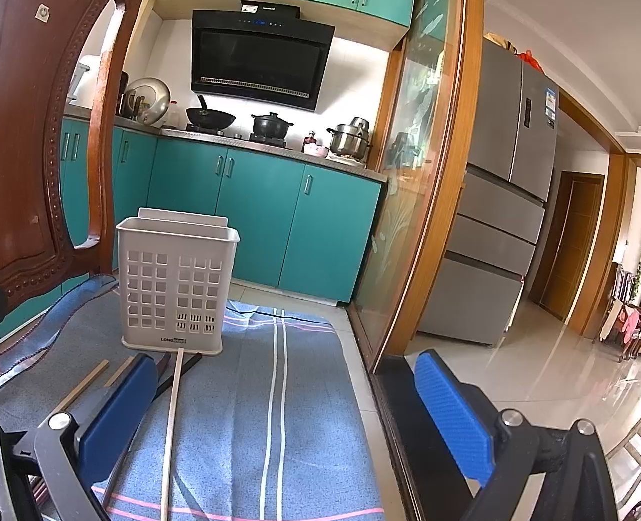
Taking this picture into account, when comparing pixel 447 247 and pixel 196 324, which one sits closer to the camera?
pixel 196 324

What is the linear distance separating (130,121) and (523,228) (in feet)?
7.216

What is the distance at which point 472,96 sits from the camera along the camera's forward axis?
110.9 centimetres

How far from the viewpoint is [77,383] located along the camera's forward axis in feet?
0.771

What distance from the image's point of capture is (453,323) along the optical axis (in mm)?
1695

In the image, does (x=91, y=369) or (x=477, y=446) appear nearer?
(x=477, y=446)

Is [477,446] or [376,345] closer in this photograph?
[477,446]

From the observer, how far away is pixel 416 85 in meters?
1.415

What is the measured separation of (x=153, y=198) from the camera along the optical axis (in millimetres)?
1540

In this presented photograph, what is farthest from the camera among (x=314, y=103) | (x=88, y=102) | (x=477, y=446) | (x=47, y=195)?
(x=314, y=103)

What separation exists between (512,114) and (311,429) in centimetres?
189.5

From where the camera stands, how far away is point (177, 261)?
1.072 ft

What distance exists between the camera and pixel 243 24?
1464 millimetres

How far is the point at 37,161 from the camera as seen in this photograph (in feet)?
0.785

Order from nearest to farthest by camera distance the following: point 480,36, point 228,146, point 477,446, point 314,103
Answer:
point 477,446, point 480,36, point 228,146, point 314,103

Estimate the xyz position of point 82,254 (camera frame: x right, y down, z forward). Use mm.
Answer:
(-343, -11, 351)

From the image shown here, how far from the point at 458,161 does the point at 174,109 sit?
175.1 centimetres

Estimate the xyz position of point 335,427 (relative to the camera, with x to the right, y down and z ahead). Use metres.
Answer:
(0.019, 0.174, 0.290)

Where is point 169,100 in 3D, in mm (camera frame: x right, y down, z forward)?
(-861, -948, 1475)

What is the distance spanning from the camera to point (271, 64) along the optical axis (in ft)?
5.466

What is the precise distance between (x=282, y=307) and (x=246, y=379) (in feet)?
4.186

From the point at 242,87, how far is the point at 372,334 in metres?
1.680

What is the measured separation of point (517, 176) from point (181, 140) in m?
1.925
